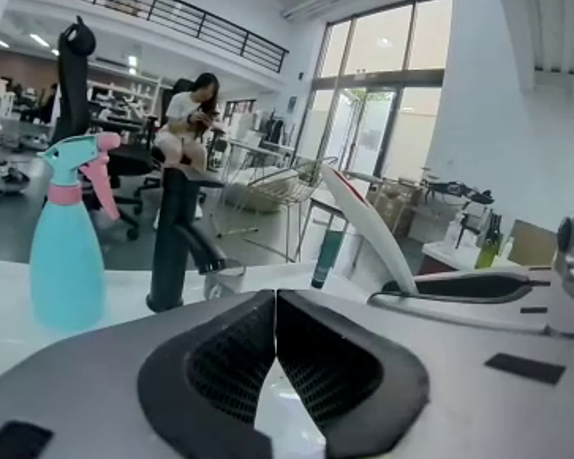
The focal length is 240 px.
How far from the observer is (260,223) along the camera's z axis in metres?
2.188

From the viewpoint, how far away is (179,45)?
3.721 meters

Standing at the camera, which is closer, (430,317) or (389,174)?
(430,317)

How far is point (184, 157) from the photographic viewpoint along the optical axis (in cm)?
174.4

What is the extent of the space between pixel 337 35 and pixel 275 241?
5.253 m

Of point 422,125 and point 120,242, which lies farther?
point 422,125

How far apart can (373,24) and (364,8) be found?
0.517 metres

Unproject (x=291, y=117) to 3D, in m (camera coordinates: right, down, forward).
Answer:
(0.132, -2.590, 5.155)

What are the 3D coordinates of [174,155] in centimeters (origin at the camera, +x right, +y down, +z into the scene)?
(-85.4, -53.3, 163.1)

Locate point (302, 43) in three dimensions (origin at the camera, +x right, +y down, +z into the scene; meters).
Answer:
(0.452, -4.518, 4.724)

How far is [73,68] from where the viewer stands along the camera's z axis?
74.9cm

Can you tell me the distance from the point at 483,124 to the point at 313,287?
3.513 metres

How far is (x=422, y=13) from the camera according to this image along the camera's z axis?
2868 millimetres

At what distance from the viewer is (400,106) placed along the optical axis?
358.7 centimetres

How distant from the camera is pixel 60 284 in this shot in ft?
0.584

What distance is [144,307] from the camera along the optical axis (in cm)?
26.8

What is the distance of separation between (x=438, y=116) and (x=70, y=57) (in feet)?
13.129

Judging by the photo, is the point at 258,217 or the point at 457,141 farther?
the point at 457,141

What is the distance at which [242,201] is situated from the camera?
92.75 inches

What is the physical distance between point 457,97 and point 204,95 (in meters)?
3.314

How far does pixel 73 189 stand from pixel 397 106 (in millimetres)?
4551

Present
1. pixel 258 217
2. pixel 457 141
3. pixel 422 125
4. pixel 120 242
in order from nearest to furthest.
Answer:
pixel 120 242, pixel 258 217, pixel 457 141, pixel 422 125

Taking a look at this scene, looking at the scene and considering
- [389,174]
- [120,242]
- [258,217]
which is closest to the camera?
[120,242]
